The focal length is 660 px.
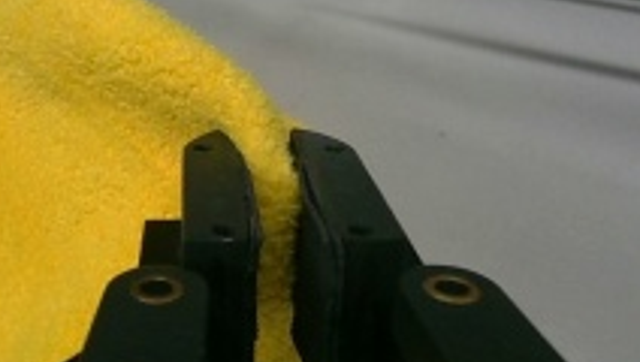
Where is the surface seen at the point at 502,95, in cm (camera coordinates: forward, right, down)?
(16.8, 4.3, -2.1)

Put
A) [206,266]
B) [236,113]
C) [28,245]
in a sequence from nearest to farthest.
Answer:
[206,266], [236,113], [28,245]

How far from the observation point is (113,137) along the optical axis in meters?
0.127

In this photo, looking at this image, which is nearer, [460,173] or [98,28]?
[98,28]

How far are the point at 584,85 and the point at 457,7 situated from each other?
0.134ft

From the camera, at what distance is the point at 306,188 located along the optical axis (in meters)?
0.093

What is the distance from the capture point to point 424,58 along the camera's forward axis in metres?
0.180

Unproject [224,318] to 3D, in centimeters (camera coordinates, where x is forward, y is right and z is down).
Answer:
(7.6, -1.1, 1.6)

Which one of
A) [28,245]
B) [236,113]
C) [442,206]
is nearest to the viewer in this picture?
[236,113]

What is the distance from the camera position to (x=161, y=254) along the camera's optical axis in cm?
8.2

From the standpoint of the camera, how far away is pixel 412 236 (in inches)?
6.11

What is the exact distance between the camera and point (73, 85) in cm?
13.4

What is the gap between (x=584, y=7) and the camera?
0.176 metres

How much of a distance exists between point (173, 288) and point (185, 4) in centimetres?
16.8

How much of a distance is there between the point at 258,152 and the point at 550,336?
0.239ft

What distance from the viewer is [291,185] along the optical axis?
97 millimetres

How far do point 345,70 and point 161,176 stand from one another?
0.265 ft

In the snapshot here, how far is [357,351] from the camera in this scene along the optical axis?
8.1 centimetres

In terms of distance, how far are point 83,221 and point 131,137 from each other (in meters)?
0.019

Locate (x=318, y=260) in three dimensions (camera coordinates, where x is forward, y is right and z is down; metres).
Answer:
(0.084, -0.001, 0.010)

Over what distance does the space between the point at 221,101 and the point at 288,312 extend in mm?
38

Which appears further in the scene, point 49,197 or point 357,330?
point 49,197

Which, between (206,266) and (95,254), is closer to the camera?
(206,266)
